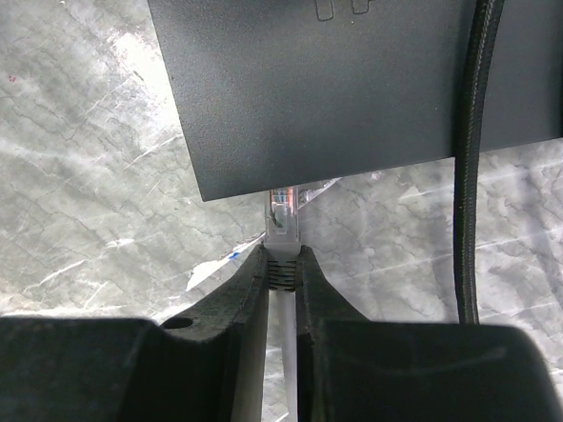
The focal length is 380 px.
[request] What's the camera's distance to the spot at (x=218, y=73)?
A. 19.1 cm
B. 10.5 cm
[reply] B.
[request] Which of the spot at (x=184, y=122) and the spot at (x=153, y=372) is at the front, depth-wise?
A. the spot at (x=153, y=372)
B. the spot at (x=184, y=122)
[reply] A.
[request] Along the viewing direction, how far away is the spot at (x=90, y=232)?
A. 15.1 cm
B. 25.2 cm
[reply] A.
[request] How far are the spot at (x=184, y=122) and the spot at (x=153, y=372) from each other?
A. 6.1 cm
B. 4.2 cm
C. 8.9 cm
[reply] C.
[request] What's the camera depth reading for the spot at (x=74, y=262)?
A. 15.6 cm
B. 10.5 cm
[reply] A.
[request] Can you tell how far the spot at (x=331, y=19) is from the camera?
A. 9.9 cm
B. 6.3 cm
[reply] A.
